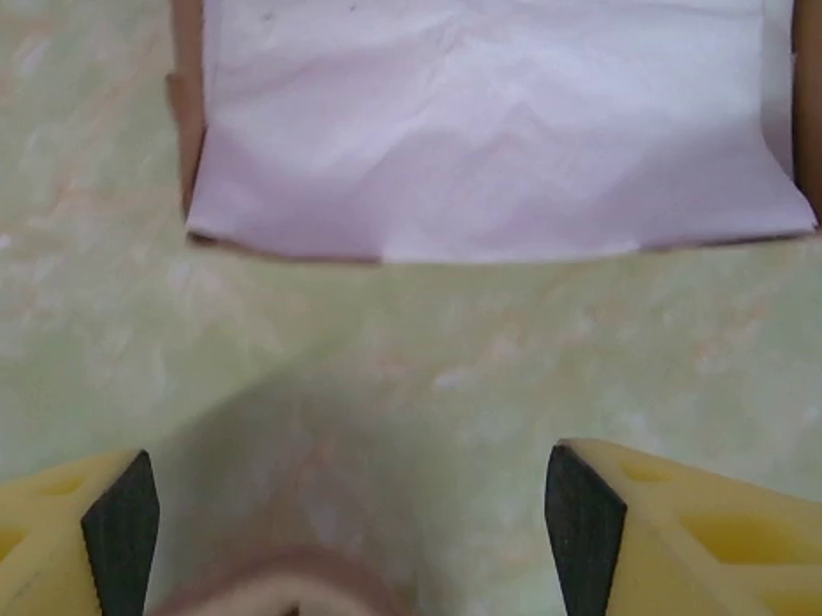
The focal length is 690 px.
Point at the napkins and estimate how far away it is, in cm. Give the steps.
Pixel: (492, 14)
Endpoints: (204, 24), (791, 24)
Span in the image = 791 − 204 = 587 px
Physical span ≈ 20.8 cm
Depth = focal length × physical span ÷ span in the image = 690 × 20.8 ÷ 587 = 24.4 cm
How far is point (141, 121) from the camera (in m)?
0.293
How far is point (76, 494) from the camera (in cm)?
7.6
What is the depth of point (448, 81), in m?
0.246
